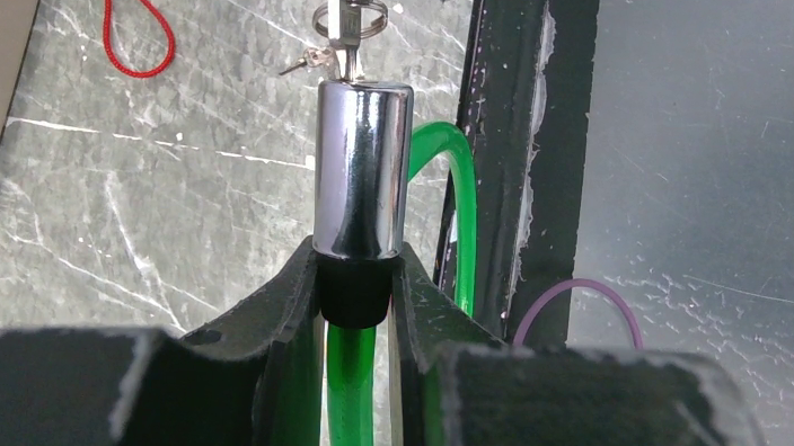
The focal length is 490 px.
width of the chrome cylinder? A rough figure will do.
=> about 20 millimeters
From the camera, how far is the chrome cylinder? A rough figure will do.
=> about 102 millimeters
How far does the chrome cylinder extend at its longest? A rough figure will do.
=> about 39 millimeters
